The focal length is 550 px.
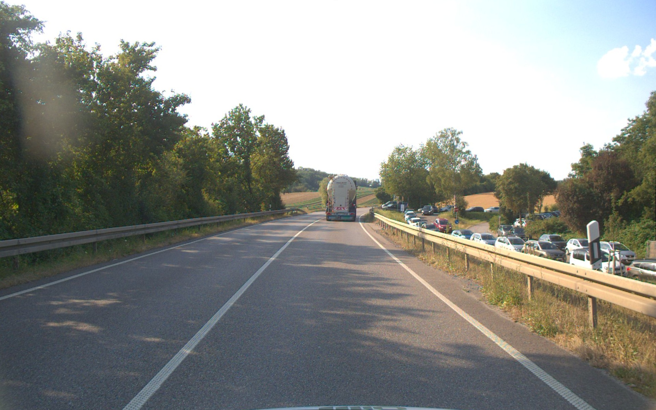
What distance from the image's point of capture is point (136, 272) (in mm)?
12611

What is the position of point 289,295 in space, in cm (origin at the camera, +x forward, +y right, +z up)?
(966, -77, -157)

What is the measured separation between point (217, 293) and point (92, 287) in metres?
2.56

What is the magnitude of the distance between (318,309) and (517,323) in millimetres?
2848

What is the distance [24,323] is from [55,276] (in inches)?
184

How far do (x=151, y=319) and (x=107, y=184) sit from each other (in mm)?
16944

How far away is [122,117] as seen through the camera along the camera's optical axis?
2321 centimetres

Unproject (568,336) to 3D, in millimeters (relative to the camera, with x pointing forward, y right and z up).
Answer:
(6265, 2673, -1458)

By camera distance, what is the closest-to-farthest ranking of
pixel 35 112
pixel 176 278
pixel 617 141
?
pixel 176 278 → pixel 35 112 → pixel 617 141

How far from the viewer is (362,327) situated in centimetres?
720

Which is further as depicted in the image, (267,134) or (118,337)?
(267,134)

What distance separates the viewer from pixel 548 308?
7414 millimetres

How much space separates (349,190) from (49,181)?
1181 inches

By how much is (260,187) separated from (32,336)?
59100 mm

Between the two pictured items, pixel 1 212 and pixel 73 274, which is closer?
pixel 73 274

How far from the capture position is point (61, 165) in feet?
67.0

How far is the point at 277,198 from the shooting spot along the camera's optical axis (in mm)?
69097

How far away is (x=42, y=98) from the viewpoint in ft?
53.8

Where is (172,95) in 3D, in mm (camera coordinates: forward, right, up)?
(24404, -7138, 4492)

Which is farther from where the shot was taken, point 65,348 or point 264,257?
point 264,257

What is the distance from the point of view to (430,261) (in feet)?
51.3

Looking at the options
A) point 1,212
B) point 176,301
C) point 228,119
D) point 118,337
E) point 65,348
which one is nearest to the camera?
point 65,348

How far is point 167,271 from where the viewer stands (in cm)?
1275
